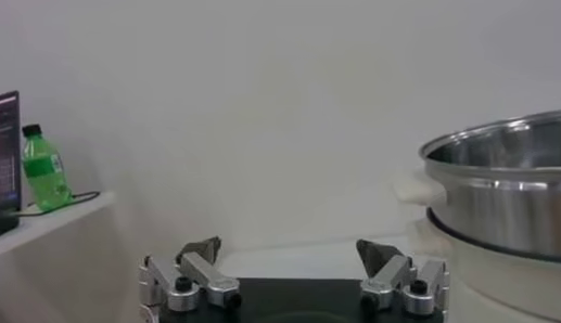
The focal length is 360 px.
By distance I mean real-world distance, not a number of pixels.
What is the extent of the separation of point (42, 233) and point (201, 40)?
0.47 meters

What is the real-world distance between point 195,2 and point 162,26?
0.09 metres

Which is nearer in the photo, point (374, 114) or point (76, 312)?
point (374, 114)

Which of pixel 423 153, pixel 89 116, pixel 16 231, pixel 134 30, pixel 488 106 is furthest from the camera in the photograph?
pixel 89 116

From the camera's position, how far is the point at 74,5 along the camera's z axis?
2.608 feet

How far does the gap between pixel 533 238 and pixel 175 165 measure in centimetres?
70.5

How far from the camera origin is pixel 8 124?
0.75m

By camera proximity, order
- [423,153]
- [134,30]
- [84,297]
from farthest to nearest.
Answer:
1. [84,297]
2. [134,30]
3. [423,153]

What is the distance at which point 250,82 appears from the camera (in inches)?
29.22

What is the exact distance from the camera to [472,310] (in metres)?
0.37

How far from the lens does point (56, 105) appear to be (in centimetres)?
86.8

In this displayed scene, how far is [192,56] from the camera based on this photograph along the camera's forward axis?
758 millimetres

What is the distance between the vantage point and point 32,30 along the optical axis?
836 mm

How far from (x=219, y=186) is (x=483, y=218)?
1.936 feet

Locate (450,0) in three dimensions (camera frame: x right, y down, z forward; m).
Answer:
(0.299, -0.282, 0.621)

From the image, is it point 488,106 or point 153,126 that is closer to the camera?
point 488,106

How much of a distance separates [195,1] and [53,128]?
1.614 ft

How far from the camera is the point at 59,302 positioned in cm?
103.8

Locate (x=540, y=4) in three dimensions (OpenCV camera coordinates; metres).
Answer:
(0.434, -0.261, 0.589)

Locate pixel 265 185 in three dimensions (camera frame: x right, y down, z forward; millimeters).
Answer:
(-34, 54, 787)

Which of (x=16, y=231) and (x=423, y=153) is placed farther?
(x=16, y=231)

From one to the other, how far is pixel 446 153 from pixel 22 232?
2.110ft

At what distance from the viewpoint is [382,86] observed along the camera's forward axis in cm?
68.2
